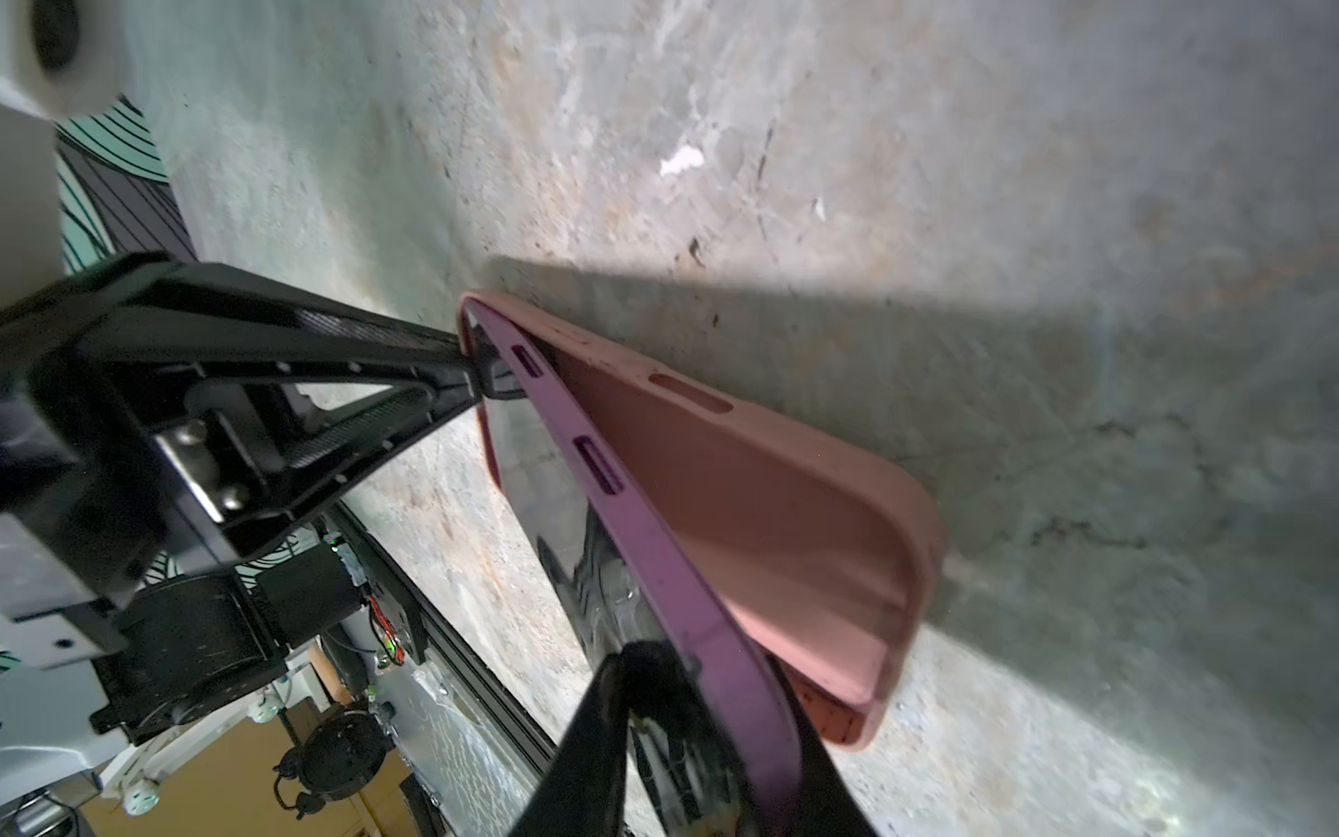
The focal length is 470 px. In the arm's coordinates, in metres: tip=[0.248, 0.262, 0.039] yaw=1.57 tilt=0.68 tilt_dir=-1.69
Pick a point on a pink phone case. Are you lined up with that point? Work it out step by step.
Pink phone case: at (611, 486)
Spot straight below the gripper: (769, 580)
Gap right in the picture ~ -0.012 m
Gap up in the picture ~ 0.040 m
Picture right, in the arm's axes = (cos(yaw), sin(yaw)) = (cos(1.57), sin(1.57)) = (0.001, 1.000)
Picture up, in the arm's axes = (-sin(yaw), cos(yaw)) = (-1.000, 0.001)
Move = gap right * picture right + gap up * picture up = -0.012 * (0.001, 1.000) + 0.040 * (-1.000, 0.001) = (-0.040, -0.012) m
Target = tip + move = (0.248, 0.262) + (-0.040, -0.012) = (0.208, 0.250) m
Distance to move = sqrt((-0.040)**2 + (-0.012)**2) = 0.042 m
Lined up (within 0.02 m)? 0.042 >= 0.02, so no
